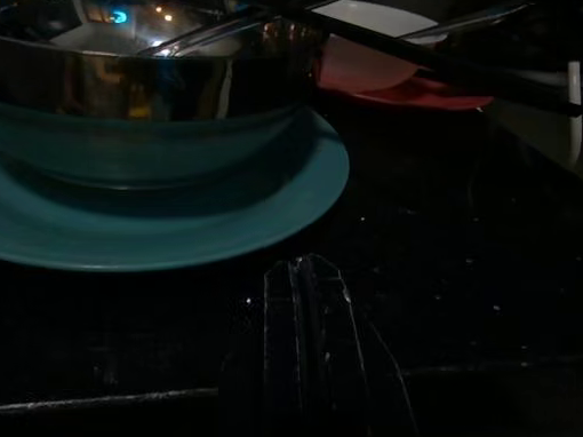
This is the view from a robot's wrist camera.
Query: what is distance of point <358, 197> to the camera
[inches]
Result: 9.6 in
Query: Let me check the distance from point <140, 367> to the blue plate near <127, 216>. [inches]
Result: 2.8 in
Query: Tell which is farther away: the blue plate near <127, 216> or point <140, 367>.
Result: the blue plate near <127, 216>
